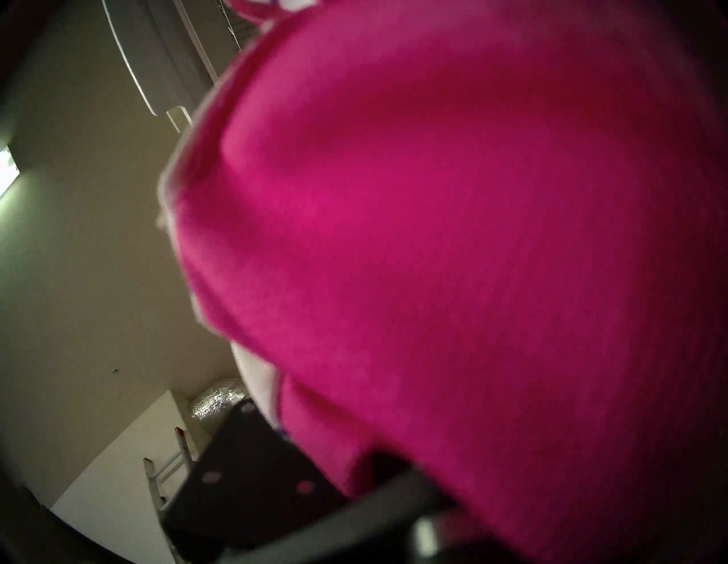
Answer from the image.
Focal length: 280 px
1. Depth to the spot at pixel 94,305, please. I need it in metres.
About 1.52 m
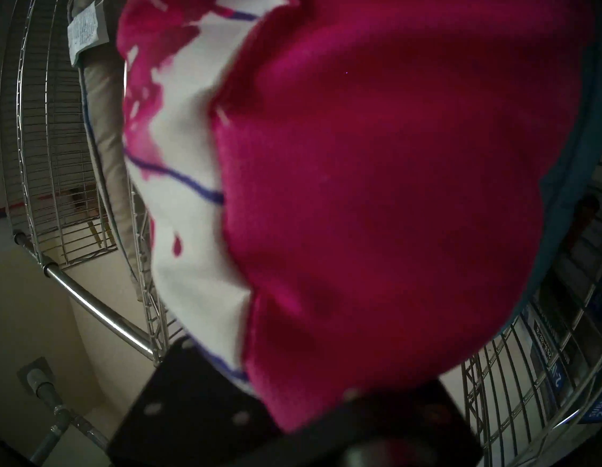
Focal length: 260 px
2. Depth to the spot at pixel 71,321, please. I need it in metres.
About 1.72 m
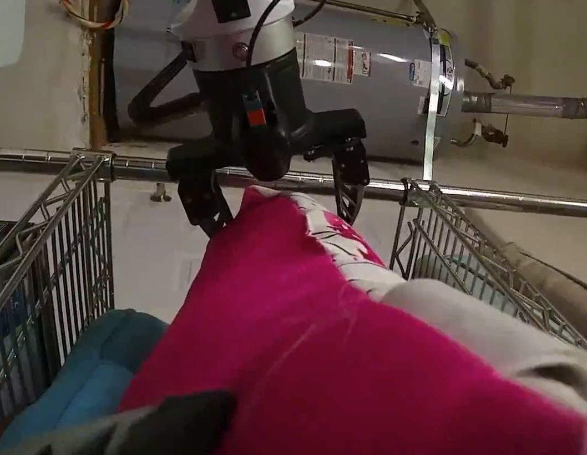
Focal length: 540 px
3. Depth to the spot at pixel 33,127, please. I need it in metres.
About 2.01 m
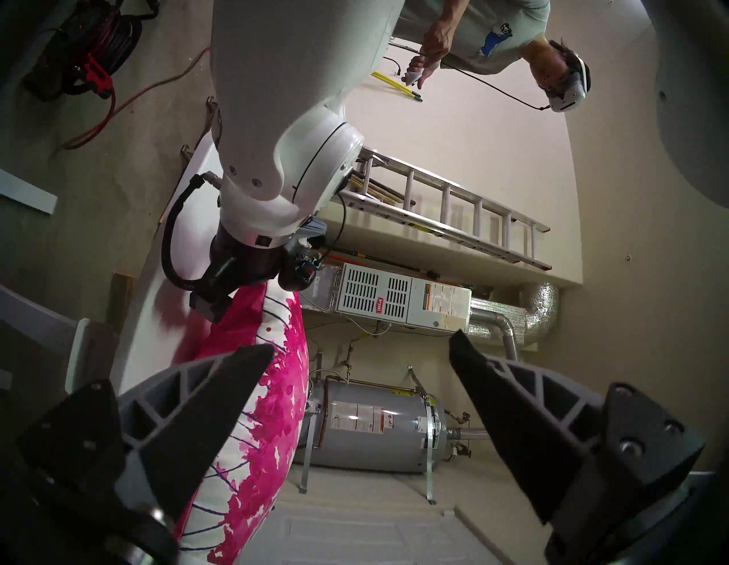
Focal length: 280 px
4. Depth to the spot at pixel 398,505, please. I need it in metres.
About 1.55 m
